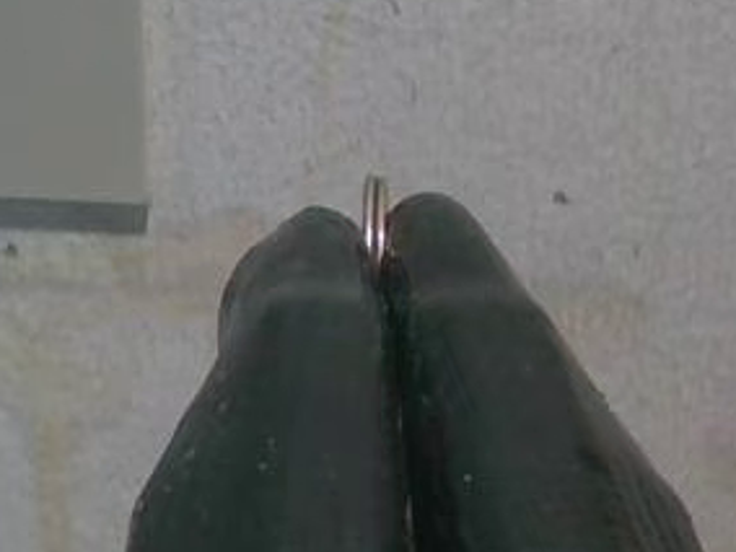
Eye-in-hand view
> Tell me which of the point at (x=713, y=410) and the point at (x=366, y=485) sits nearer to the lens.
The point at (x=366, y=485).
> What distance is the point at (x=203, y=527) from the camera at?
About 6.2 centimetres.
> Does the gap between the lens and the point at (x=260, y=460) exceed 10 centimetres?
Nope.
> What's the range from the camera to the point at (x=566, y=390)?
About 7.1 centimetres.
